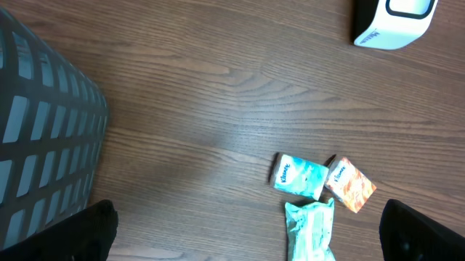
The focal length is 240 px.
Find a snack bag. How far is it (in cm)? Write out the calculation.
Location: (309, 218)
Edge pixels: (287, 230), (331, 229)
Span in the image = √((331 − 287)² + (230 − 229)²) = 44 px
Actual span ≈ 6.7 cm
Distance = focal length × actual span ÷ span in the image = 240 × 6.7 ÷ 44 = 36.5 cm
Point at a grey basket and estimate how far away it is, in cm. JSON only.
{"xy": [54, 109], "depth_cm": 16.3}
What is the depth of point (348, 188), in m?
0.36
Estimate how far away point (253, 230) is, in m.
0.36
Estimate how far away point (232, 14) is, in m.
0.36
